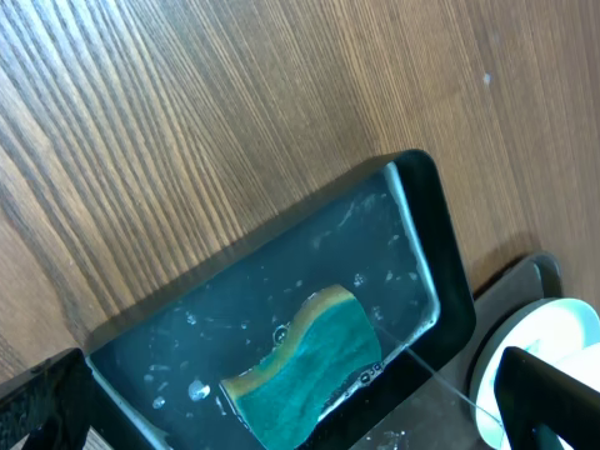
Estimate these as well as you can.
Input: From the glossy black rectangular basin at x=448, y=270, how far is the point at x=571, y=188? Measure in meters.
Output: 0.219m
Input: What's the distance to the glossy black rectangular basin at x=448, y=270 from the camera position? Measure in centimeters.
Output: 33.7cm
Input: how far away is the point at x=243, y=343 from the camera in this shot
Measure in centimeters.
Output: 28.7cm
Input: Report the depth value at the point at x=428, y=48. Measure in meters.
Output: 0.318m
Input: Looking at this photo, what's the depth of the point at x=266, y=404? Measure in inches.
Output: 10.9in
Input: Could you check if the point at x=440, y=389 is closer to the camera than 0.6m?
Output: Yes
